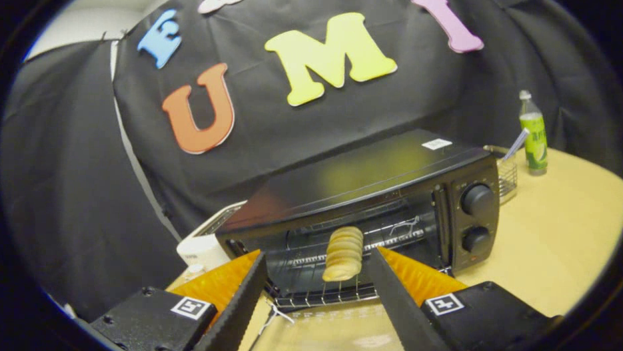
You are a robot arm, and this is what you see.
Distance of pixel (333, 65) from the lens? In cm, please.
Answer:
~54.3 centimeters
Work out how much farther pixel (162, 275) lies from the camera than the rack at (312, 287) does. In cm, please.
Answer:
~36.1 centimeters
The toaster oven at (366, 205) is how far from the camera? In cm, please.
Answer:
~18.2 centimeters
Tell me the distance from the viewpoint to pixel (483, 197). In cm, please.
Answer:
~15.4 centimeters
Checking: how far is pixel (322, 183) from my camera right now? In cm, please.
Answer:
~26.3 centimeters
